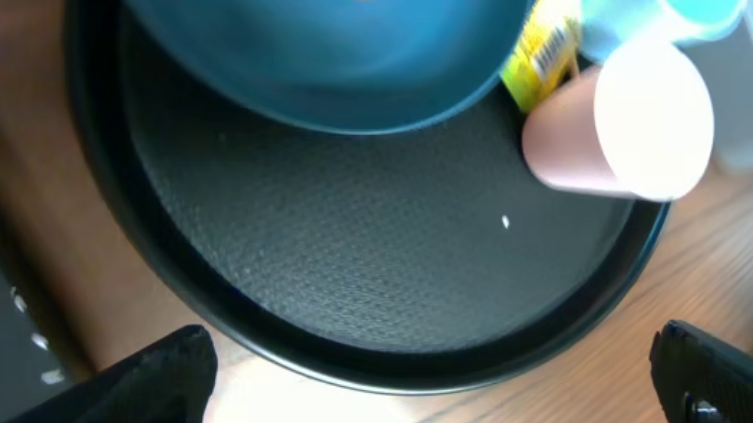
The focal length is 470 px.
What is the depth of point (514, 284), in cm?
28.6
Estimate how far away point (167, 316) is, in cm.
21.7
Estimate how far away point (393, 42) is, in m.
0.264
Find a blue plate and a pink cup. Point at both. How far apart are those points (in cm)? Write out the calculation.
Blue plate: at (337, 62), depth: about 25.2 cm
Pink cup: at (621, 131), depth: about 22.9 cm
Gap in the image plane: about 15.0 cm
Depth gap = 25.2 - 22.9 = 2.3 cm
Straight-line distance = sqrt(gap in the image plane^2 + depth gap^2) = sqrt(15.0^2 + 2.3^2) = 15.2 cm
